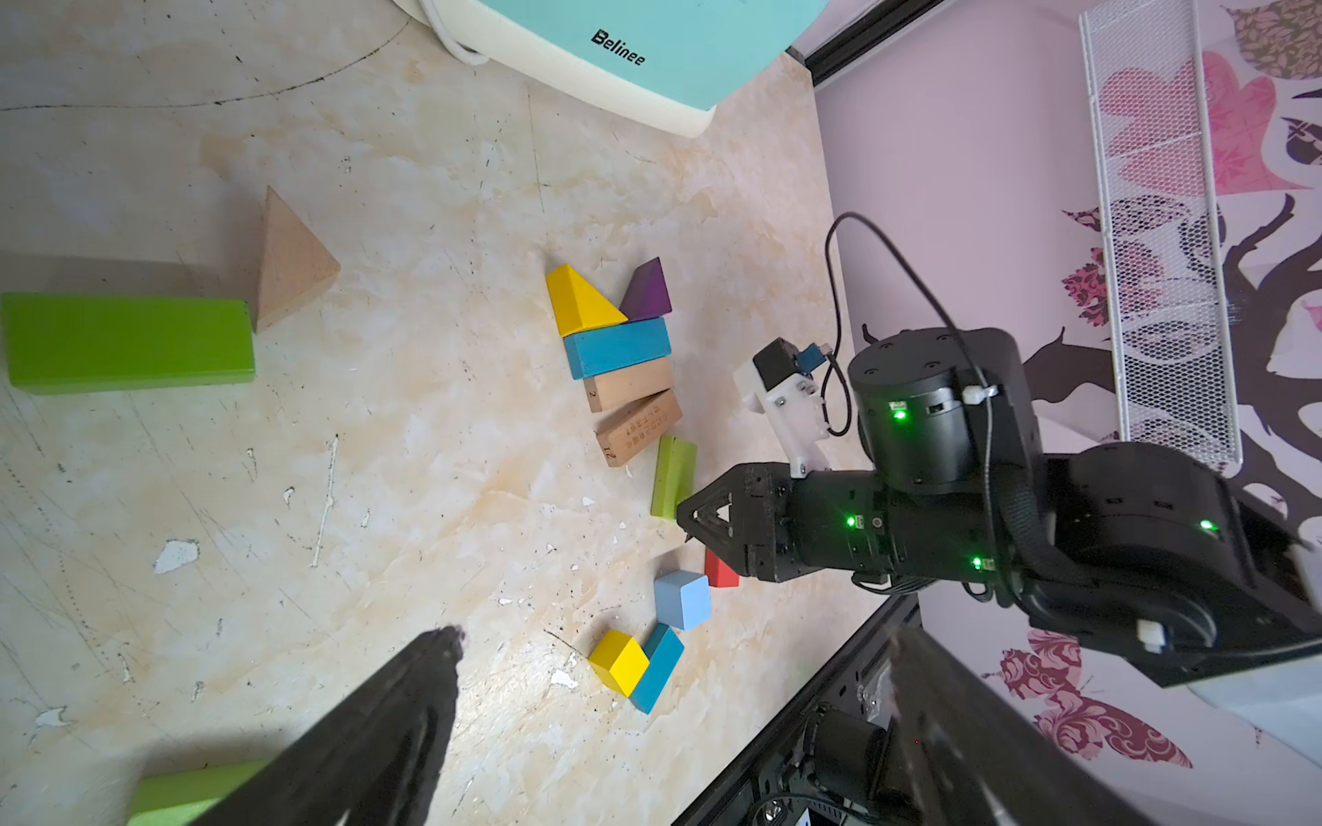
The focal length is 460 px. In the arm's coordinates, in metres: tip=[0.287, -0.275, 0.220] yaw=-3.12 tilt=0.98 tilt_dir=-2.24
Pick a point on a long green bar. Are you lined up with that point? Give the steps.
Long green bar: at (129, 343)
Spot straight below the gripper: (394, 568)
Offset right in the image ≈ -0.103 m
Offset up in the image ≈ 0.082 m
Image right, in the arm's axes = (cos(yaw), sin(yaw)) = (cos(-3.12), sin(-3.12)) = (-1.000, -0.022)
Image up, in the arm's axes = (-sin(yaw), cos(yaw)) = (0.022, -1.000)
Move = offset right × image right + offset up × image up = -0.103 × (-1.000, -0.022) + 0.082 × (0.022, -1.000) = (0.105, -0.080) m
Goal = tip + move = (0.287, -0.275) + (0.105, -0.080) = (0.392, -0.355) m
Distance to move = √(0.105² + (-0.080)²) = 0.132 m
Lined up (within 0.02 m)? 0.132 ≥ 0.02, so no
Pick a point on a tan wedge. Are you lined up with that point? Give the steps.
Tan wedge: at (290, 260)
Spot straight below the gripper: (394, 568)
Offset right in the image ≈ -0.064 m
Offset up in the image ≈ 0.127 m
Image right, in the arm's axes = (cos(yaw), sin(yaw)) = (cos(-3.12), sin(-3.12)) = (-1.000, -0.022)
Image up, in the arm's axes = (-sin(yaw), cos(yaw)) = (0.022, -1.000)
Move = offset right × image right + offset up × image up = -0.064 × (-1.000, -0.022) + 0.127 × (0.022, -1.000) = (0.067, -0.126) m
Goal = tip + move = (0.287, -0.275) + (0.067, -0.126) = (0.354, -0.401) m
Distance to move = √(0.067² + (-0.126)²) = 0.143 m
Lined up (within 0.02 m)? 0.143 ≥ 0.02, so no
